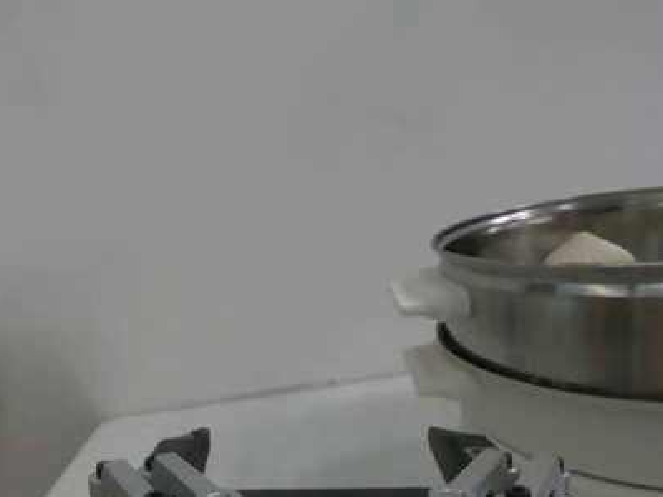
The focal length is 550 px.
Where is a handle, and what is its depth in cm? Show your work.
Location: (431, 297)
Edges: (393, 294), (468, 294)
Span in pixels = 468 - 393 = 75 px
Real span: about 5.2 cm
Depth = focal length * real span / span in pixels = 550 * 5.2 / 75 = 38.1 cm
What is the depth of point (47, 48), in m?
0.630
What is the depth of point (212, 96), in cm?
64.2
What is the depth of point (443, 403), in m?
0.631
